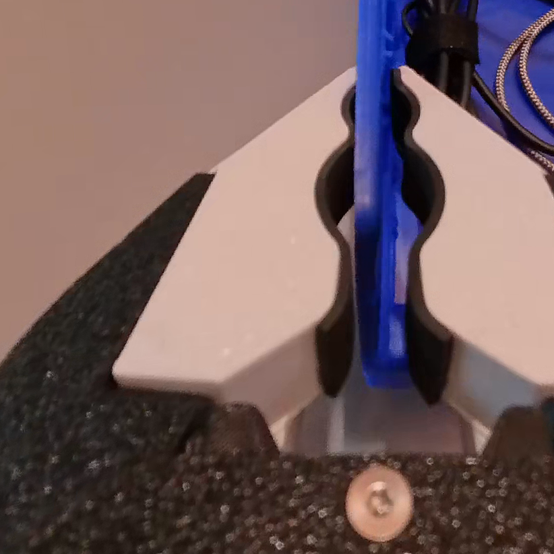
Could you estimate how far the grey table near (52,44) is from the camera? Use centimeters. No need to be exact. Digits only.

25

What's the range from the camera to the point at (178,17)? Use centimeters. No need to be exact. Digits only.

25

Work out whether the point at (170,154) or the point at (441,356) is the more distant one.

point at (170,154)

